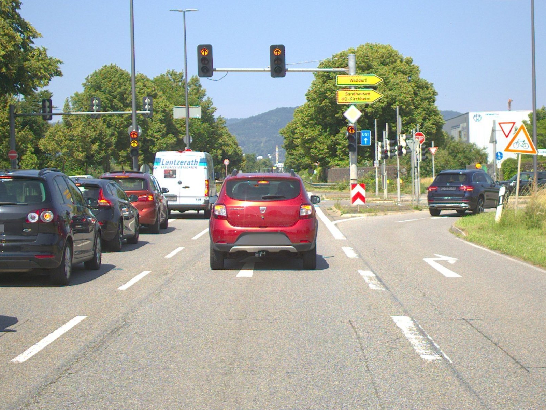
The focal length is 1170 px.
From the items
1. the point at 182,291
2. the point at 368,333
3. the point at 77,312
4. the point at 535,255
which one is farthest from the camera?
the point at 535,255

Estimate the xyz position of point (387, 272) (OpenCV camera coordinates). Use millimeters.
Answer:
(1784, 1036, 18203)

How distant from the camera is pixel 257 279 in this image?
55.3ft

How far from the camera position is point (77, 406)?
7.86 metres

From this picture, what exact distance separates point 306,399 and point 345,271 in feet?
34.5

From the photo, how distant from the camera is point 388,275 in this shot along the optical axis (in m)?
17.6

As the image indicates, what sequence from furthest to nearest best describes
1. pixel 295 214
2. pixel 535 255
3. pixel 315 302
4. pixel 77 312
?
pixel 535 255 > pixel 295 214 > pixel 315 302 > pixel 77 312

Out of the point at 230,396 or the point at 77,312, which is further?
the point at 77,312

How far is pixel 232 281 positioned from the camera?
1671 centimetres

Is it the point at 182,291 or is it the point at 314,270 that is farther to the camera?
the point at 314,270

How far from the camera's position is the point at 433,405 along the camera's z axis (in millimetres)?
7721

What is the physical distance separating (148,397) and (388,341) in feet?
10.8

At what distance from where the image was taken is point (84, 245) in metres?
16.5

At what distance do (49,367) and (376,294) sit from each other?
255 inches

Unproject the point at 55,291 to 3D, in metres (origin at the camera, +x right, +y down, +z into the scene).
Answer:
(-2.83, 1.12, 15.28)

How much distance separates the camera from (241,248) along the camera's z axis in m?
18.1

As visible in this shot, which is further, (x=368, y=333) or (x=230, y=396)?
(x=368, y=333)

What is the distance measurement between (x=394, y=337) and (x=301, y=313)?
212 centimetres

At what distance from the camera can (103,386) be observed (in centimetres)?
848

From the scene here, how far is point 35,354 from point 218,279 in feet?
23.5

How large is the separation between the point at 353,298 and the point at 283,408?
270 inches

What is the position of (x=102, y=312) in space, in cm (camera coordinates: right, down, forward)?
(-189, 118, 1299)

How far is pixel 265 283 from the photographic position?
16.3 m
